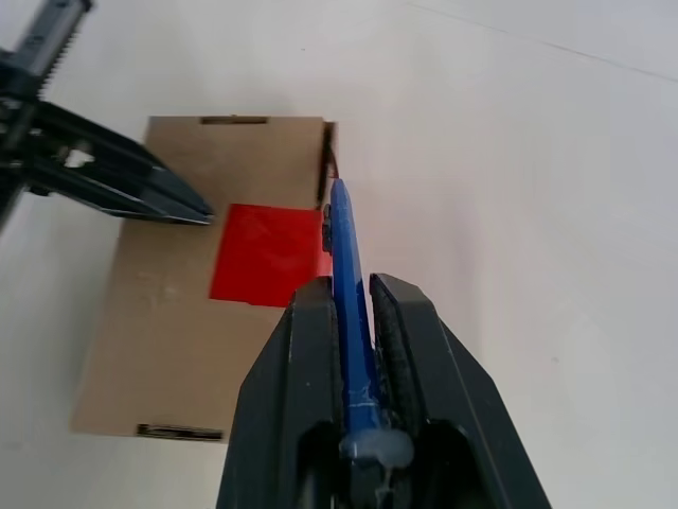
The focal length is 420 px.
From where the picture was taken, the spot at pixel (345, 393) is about 6.5 cm away.
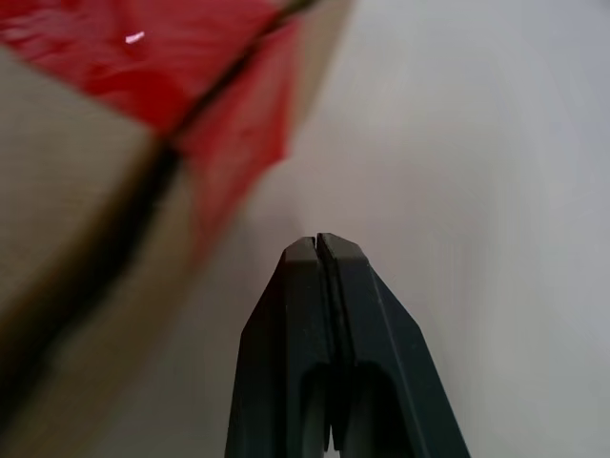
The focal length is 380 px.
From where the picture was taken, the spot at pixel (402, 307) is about 6.8 cm away.
